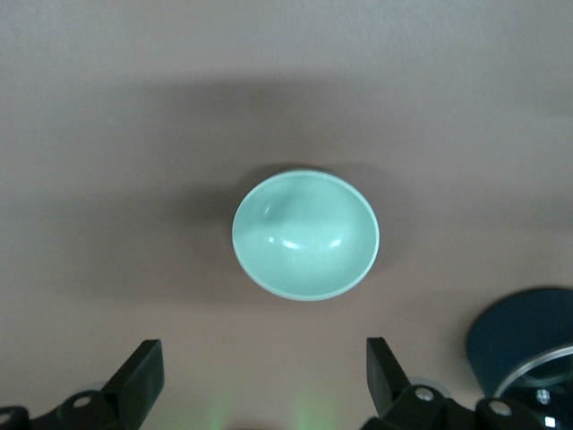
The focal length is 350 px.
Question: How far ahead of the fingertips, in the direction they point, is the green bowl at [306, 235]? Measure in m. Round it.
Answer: 0.21 m more.

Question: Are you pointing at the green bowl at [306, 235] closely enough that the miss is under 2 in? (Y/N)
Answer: Y

